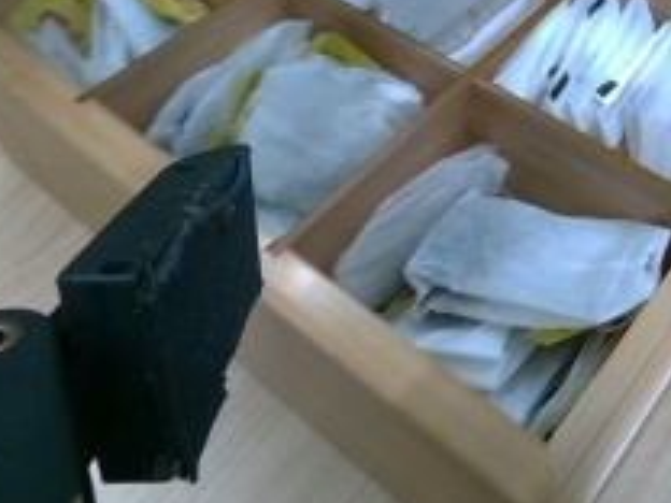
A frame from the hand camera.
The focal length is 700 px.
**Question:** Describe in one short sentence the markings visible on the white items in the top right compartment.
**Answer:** Some of them have small black marks.

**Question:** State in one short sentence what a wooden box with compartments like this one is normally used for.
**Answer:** It is used to store and sort small items.

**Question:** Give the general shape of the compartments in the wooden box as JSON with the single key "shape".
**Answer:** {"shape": "rectangular"}

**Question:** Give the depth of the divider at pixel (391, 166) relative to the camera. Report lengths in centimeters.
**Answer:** 17.0 centimetres

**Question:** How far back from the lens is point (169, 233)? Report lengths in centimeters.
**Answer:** 8.0 centimetres

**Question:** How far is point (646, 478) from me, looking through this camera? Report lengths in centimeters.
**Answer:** 19.0 centimetres

